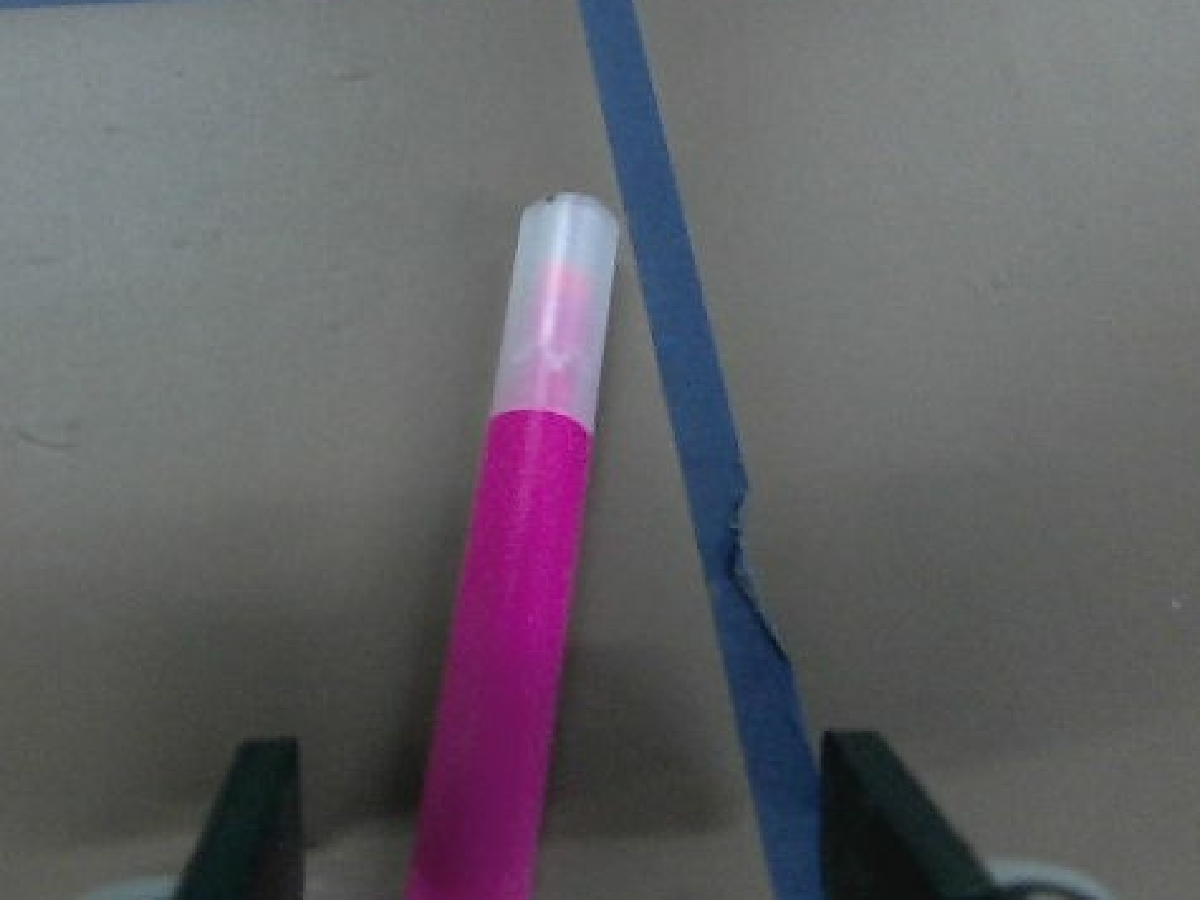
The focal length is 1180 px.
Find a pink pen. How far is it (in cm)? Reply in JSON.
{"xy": [468, 898], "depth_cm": 14.4}
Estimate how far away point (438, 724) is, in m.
0.155
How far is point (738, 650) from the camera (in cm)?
16.9
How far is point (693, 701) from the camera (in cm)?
16.6
